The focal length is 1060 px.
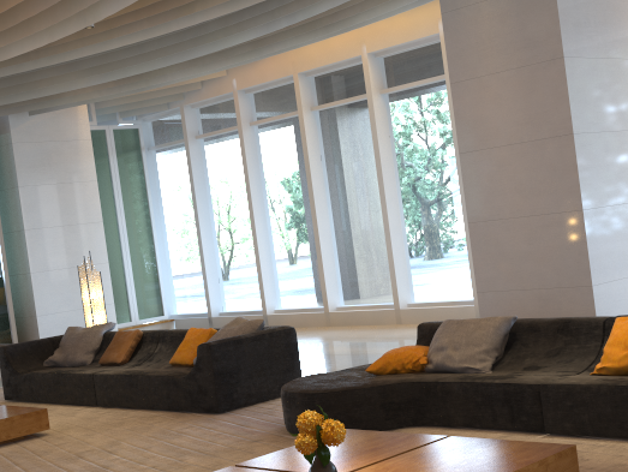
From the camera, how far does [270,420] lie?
793 cm

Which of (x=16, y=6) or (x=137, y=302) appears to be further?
(x=137, y=302)

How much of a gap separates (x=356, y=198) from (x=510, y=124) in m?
5.56

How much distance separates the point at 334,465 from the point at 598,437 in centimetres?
184

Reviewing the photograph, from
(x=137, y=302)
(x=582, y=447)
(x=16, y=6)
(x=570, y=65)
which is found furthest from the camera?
(x=137, y=302)

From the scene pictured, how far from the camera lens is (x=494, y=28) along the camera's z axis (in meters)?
8.98

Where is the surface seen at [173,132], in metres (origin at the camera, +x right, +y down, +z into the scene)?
(-2.23, -1.65, 17.42)

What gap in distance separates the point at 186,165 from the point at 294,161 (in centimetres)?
264

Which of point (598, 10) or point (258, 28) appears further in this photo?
point (258, 28)

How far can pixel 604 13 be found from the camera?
8.91m

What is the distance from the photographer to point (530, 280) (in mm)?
8968

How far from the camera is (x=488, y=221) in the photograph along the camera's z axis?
9.25 m

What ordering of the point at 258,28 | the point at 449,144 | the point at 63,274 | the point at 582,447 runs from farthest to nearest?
the point at 63,274 > the point at 449,144 > the point at 258,28 > the point at 582,447

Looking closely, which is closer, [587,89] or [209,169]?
[587,89]

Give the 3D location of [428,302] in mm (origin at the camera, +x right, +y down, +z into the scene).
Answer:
(1459, 846, 13551)

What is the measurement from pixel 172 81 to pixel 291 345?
6.30 meters

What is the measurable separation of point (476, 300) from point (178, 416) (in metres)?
4.97

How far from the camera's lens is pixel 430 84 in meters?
13.2

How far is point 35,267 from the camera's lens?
15.8 meters

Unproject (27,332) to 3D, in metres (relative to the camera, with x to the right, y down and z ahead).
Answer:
(-4.15, 1.40, 16.04)

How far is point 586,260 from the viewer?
27.9 ft

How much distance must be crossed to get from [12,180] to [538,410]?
11363 millimetres

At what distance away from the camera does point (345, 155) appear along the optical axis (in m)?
14.5
